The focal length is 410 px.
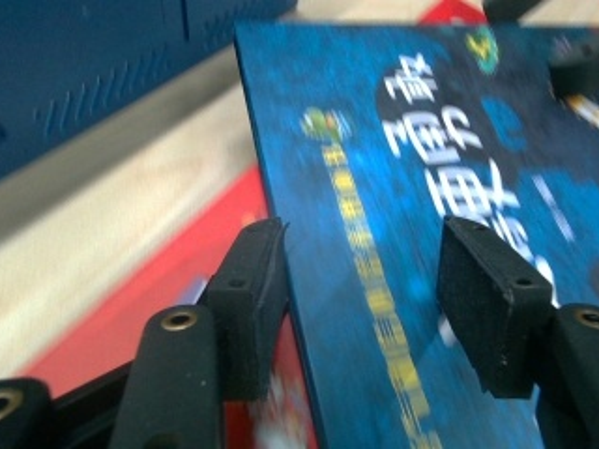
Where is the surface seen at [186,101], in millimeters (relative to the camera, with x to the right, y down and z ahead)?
(-51, -56, 188)

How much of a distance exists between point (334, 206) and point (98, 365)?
0.067 m

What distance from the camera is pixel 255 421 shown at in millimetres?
91

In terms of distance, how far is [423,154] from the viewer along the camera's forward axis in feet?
0.409

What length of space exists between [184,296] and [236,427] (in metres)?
0.036

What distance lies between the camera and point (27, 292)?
0.443 feet

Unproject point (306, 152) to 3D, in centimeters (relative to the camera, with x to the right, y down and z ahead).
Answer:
(0.2, -2.1, 11.6)

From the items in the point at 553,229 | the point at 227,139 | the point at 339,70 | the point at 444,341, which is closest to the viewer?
the point at 444,341

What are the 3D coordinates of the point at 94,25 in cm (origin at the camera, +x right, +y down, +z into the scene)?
(-7.1, -6.9, 14.4)

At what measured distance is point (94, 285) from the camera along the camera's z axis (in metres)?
0.139

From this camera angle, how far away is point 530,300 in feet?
0.211

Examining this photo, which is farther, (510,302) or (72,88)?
(72,88)

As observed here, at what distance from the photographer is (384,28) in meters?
0.165

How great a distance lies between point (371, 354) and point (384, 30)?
0.134 metres

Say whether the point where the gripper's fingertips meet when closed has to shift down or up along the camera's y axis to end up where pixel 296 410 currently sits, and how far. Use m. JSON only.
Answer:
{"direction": "down", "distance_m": 0.038}

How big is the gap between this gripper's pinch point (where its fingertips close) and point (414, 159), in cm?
3.4

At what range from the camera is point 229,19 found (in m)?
0.199

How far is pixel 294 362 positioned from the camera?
3.60 inches

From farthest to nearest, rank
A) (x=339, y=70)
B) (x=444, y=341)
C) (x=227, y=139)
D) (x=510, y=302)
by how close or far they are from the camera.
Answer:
1. (x=227, y=139)
2. (x=339, y=70)
3. (x=444, y=341)
4. (x=510, y=302)

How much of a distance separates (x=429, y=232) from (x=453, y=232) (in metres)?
0.019

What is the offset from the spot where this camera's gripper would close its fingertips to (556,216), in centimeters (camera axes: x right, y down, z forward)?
(6.1, -1.0, 0.5)

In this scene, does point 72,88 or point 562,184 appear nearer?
point 562,184

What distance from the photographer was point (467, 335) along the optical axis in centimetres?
8.1

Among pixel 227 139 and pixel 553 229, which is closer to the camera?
pixel 553 229

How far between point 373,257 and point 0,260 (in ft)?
0.403

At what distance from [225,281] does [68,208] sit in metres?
0.107

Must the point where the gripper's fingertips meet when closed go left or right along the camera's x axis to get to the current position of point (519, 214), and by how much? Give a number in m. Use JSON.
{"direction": "right", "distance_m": 0.048}
